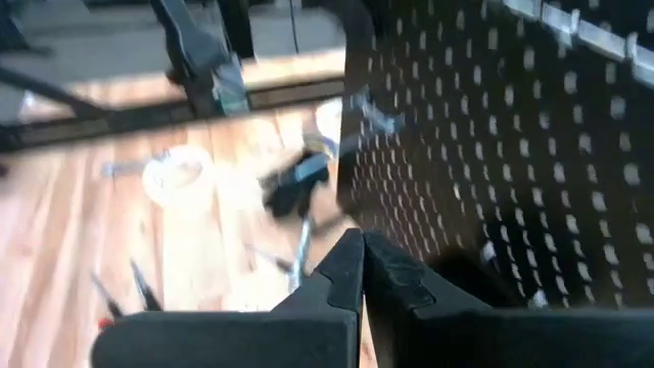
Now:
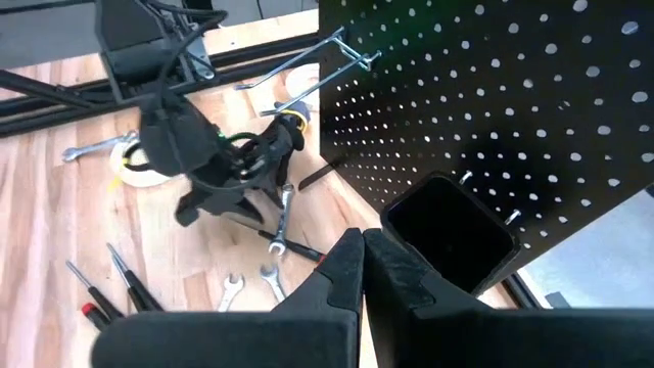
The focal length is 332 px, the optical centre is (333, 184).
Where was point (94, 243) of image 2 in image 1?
[118, 258]
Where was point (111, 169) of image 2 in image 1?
[143, 186]
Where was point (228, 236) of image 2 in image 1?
[246, 262]
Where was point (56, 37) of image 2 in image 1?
[105, 56]
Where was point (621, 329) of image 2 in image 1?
on the gripper
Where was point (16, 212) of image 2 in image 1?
[51, 220]
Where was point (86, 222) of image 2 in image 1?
[113, 236]
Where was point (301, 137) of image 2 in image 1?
[327, 172]
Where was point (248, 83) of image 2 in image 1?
[280, 114]
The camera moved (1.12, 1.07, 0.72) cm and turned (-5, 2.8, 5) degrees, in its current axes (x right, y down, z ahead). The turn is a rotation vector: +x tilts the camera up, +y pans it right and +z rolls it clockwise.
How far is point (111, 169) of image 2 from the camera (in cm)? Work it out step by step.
Match in image 1: (143, 186)
Lens distortion: small
Corrected for the turn = (143, 186) rotated by (5, -2.8, -5) degrees = (120, 174)
Parallax in x = 120 - 111 = 9 px, too small to triangulate
Depth by eye ≈ 53.8 cm
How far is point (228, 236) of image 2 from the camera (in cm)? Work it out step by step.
Match in image 1: (246, 262)
Lens distortion: small
Corrected for the turn = (246, 262) rotated by (5, -2.8, -5) degrees = (236, 241)
Parallax in x = 236 - 228 = 8 px, too small to triangulate
Depth by eye ≈ 48.3 cm
